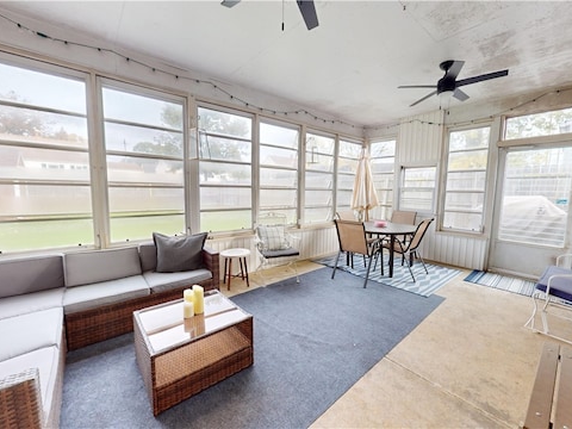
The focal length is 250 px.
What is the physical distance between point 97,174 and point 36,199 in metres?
0.55

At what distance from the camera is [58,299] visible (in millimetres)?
2229

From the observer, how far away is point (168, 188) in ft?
11.1

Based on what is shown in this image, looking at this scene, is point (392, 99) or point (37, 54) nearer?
point (37, 54)

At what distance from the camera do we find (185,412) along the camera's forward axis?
159cm

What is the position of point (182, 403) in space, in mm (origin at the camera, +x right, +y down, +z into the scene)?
(-649, 1208, 1656)

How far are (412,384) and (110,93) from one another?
158 inches

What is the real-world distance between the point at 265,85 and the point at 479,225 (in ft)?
13.9

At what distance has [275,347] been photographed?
7.24ft

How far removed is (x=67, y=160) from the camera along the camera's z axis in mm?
2736

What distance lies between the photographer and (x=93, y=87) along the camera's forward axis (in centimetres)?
277

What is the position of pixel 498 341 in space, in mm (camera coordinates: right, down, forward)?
(1960, 1166, 2238)

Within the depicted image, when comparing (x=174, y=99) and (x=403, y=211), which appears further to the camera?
(x=403, y=211)

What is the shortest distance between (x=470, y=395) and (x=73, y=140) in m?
4.13

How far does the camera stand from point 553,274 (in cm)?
236

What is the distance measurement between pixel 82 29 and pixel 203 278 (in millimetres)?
2767

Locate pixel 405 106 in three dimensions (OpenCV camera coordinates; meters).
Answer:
(2.12, -1.88, 4.36)

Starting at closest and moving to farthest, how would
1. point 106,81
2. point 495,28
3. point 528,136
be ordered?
1. point 495,28
2. point 106,81
3. point 528,136

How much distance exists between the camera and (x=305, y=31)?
2.42m

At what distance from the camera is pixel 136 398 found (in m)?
1.70

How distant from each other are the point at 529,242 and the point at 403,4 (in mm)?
4030

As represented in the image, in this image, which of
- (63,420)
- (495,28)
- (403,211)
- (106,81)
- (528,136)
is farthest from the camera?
(403,211)

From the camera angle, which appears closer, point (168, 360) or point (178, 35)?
point (168, 360)
